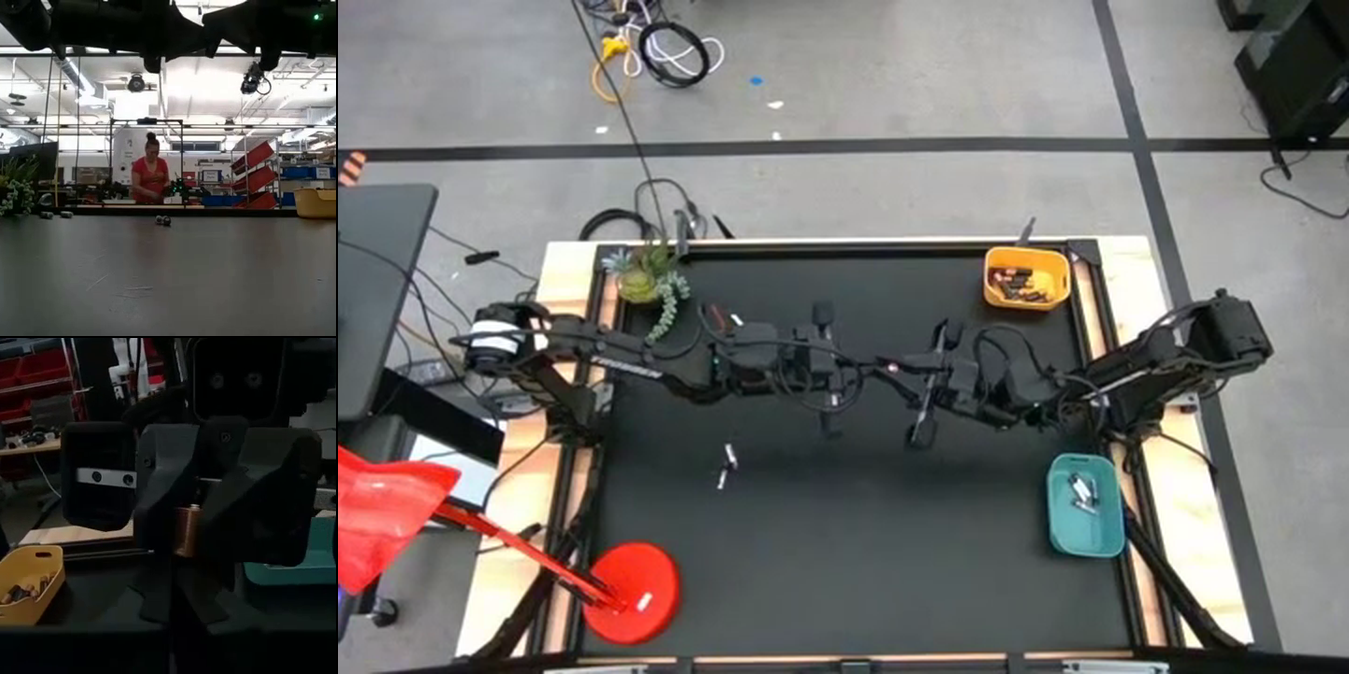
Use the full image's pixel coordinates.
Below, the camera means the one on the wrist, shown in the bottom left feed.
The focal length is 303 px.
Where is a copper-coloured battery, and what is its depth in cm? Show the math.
Position in the image: (187, 528)
Edge pixels: (185, 557), (188, 506)
Apparent span = √((188 − 185)² + (557 − 506)²) = 51 px
Real span ≈ 1.6 cm
Distance = focal length × real span / apparent span = 303 × 1.6 / 51 = 9.5 cm
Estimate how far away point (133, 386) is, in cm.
249.1
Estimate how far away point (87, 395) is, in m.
3.55
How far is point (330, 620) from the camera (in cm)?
36.2
